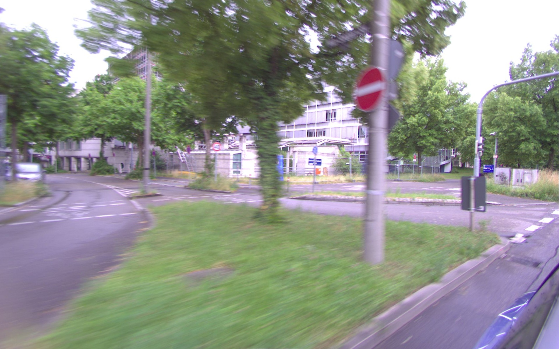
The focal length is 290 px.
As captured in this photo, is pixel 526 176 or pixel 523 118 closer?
pixel 526 176

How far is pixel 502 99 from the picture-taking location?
2069 centimetres

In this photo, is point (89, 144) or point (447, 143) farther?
point (89, 144)

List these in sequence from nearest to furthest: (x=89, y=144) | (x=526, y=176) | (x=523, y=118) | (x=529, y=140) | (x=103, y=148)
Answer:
(x=526, y=176)
(x=529, y=140)
(x=523, y=118)
(x=103, y=148)
(x=89, y=144)

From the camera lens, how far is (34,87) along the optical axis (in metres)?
14.0

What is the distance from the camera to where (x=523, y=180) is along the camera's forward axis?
1766cm

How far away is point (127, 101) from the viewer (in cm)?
2539

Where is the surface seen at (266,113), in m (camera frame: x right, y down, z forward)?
(-0.20, -1.20, 6.24)

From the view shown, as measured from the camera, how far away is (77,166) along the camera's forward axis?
58901 mm

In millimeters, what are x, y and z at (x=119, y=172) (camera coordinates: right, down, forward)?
(-21019, 219, 38955)

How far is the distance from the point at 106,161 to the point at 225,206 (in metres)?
45.2

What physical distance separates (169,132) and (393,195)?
27869 millimetres

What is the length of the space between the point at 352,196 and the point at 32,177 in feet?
52.9

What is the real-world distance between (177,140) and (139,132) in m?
3.92

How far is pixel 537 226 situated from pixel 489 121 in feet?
63.5

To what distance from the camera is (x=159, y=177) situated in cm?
2996

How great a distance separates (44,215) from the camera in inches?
354

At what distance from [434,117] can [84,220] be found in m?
33.4

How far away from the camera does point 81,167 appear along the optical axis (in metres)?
49.5

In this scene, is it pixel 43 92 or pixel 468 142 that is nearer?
pixel 43 92

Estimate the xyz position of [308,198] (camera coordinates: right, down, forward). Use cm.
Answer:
(168, 135, 1477)

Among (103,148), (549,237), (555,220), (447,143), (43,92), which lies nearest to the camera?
(549,237)

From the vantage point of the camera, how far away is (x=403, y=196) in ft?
45.4
